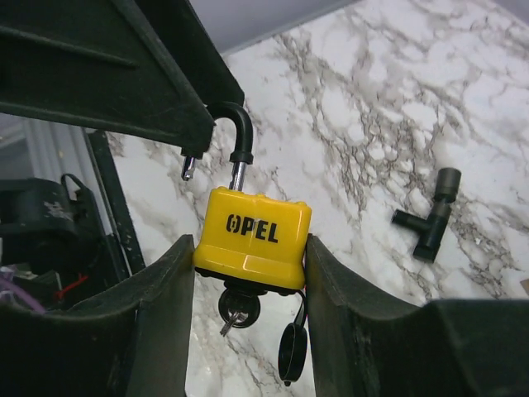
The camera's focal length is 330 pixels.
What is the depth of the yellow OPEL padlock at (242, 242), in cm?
13.5
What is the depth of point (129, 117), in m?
0.110
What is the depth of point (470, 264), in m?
0.394
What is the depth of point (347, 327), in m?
0.063
